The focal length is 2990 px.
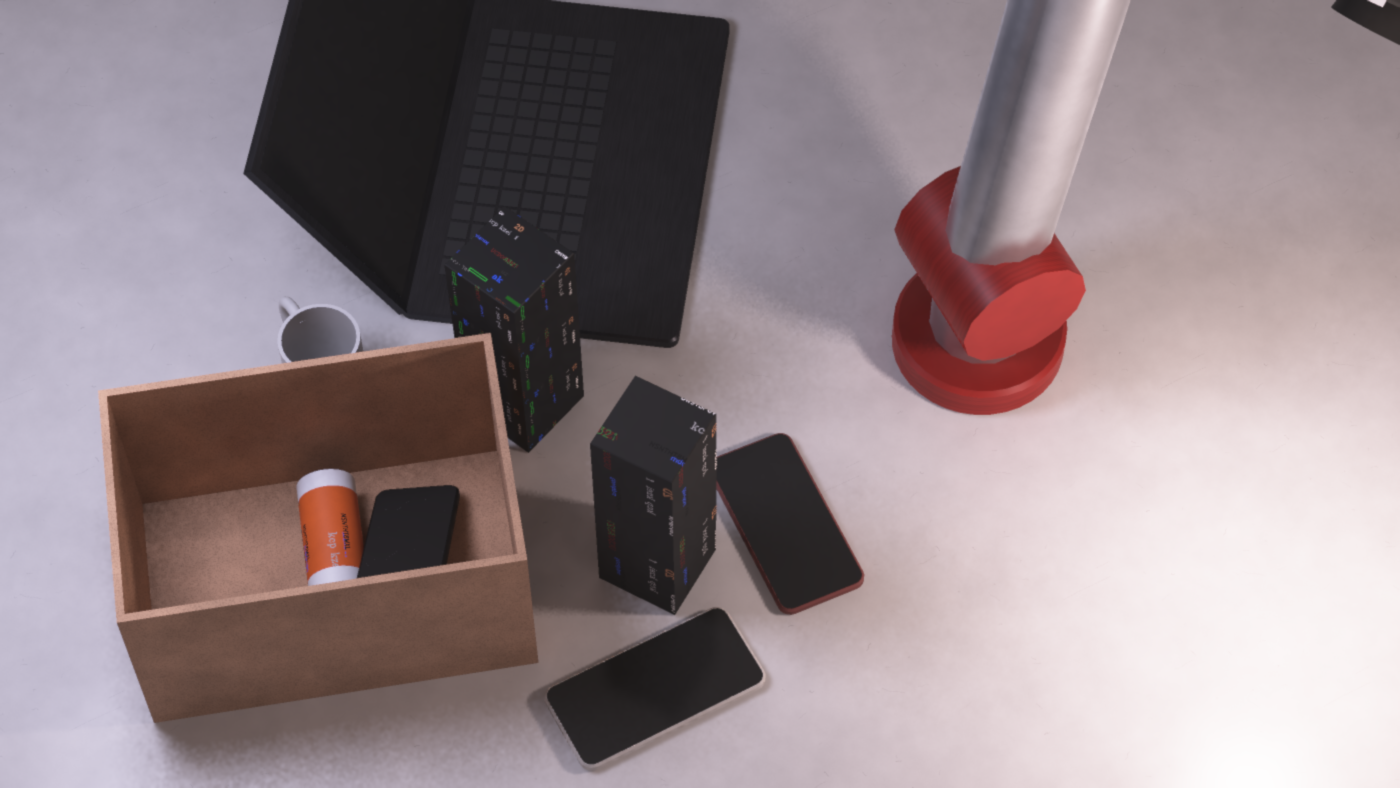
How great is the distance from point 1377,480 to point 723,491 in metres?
0.529

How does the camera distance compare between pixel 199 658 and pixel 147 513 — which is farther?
pixel 147 513

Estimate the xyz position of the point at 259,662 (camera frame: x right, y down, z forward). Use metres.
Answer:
(-0.332, 0.202, 2.256)

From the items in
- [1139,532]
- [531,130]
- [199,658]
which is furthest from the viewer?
[531,130]

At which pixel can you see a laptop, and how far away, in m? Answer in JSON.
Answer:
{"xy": [491, 131], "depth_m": 2.590}

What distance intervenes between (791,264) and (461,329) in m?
0.328

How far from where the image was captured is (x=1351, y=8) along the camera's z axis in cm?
230.7

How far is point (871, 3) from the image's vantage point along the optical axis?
8.784ft

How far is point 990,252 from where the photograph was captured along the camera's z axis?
7.577 feet

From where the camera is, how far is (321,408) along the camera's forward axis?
2.333 metres

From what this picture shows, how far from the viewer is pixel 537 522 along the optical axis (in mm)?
2402

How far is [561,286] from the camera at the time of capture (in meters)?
2.300

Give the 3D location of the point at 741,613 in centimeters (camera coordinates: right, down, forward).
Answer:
(3.3, 17.3, 235.9)

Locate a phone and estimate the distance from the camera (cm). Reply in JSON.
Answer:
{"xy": [786, 524], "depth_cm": 239.1}

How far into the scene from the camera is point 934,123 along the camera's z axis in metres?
2.608

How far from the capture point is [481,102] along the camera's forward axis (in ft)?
8.546

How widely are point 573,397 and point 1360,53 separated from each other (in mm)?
778

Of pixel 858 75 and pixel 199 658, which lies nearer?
pixel 199 658

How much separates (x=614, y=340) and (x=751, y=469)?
6.65 inches
